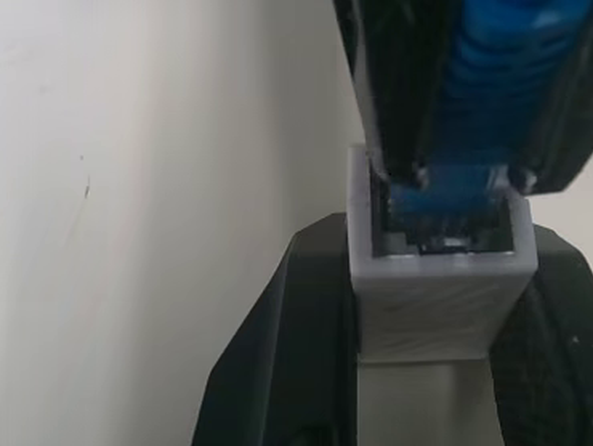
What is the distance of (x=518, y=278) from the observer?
2.77 inches

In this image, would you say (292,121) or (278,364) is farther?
(292,121)

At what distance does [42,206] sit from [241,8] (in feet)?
0.169

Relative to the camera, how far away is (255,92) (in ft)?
0.378

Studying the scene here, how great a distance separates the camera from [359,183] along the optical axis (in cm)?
7.5

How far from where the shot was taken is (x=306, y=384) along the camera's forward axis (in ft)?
0.206

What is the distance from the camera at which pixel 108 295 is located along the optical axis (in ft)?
0.345

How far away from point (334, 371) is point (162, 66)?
0.253 ft

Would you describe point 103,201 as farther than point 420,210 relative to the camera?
Yes

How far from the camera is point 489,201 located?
6.6cm

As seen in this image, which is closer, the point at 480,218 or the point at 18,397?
the point at 480,218

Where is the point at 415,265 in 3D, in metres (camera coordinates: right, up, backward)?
(0.013, -0.005, -0.070)

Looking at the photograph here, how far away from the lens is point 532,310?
7.0 cm

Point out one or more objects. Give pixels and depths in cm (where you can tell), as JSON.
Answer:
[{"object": "boxy white coupler", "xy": [441, 278], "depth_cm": 7.0}, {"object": "blue cable", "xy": [520, 31]}]

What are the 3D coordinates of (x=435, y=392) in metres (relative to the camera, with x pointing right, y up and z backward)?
(0.020, -0.024, -0.091)

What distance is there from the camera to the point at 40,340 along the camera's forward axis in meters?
0.104

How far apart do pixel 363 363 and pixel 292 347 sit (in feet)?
0.099

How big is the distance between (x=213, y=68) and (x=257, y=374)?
70 millimetres
